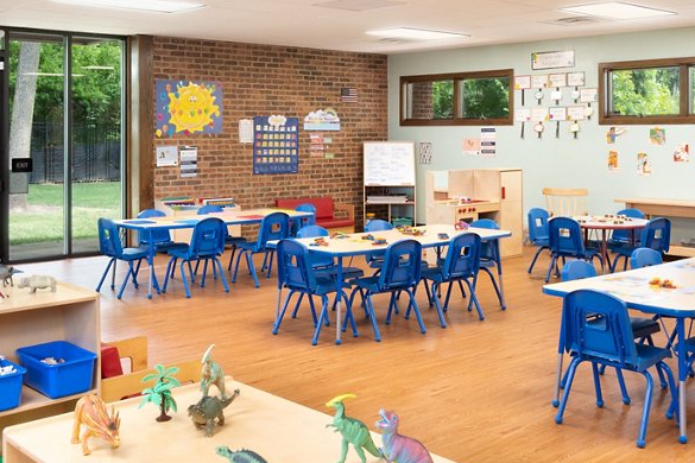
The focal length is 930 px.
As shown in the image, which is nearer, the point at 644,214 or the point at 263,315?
the point at 263,315

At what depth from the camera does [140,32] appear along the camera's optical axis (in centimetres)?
1076

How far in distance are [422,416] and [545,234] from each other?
502 centimetres

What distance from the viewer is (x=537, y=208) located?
36.1 feet

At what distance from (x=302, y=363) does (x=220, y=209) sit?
4507 millimetres

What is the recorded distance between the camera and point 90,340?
3.72 metres

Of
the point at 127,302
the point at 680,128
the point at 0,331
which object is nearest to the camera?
the point at 0,331

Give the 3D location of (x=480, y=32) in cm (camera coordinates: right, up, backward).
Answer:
(151, 225, -1108)

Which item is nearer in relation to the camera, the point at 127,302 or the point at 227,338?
the point at 227,338

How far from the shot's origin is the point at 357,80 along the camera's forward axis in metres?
13.8

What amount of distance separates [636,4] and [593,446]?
5.57m

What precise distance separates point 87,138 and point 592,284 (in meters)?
7.48

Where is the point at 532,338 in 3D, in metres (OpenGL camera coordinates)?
(1.36, -0.80, -6.85)

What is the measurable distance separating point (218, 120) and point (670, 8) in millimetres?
5475

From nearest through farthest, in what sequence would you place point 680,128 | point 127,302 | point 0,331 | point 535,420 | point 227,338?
point 0,331 < point 535,420 < point 227,338 < point 127,302 < point 680,128

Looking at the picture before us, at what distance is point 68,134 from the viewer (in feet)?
35.7

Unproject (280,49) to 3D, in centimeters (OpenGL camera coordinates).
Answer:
(-90, 239, -1268)

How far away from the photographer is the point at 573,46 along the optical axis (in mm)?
11889

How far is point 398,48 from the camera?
511 inches

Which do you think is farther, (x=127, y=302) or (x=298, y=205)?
(x=298, y=205)

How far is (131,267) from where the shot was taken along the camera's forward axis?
29.9 ft

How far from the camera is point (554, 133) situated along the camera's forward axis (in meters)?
12.2

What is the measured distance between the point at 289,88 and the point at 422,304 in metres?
5.40
